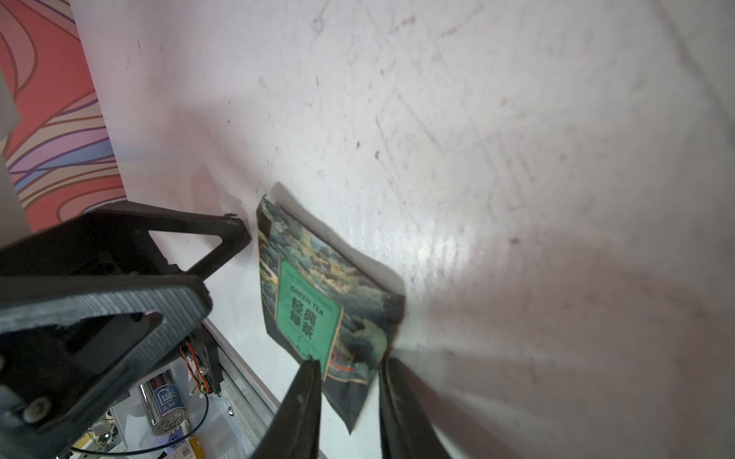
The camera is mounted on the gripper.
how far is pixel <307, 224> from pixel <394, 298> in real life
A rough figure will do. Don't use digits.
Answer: Five centimetres.
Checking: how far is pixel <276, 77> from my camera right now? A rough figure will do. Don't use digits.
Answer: Ten centimetres.
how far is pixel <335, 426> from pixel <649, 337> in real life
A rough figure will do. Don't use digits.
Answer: Thirteen centimetres.
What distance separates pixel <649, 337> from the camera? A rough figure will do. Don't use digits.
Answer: Five centimetres.
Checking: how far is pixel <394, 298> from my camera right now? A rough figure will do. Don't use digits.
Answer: Eight centimetres.
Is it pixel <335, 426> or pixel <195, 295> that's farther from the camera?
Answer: Pixel <335, 426>.
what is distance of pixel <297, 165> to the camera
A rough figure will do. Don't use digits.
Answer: Ten centimetres.
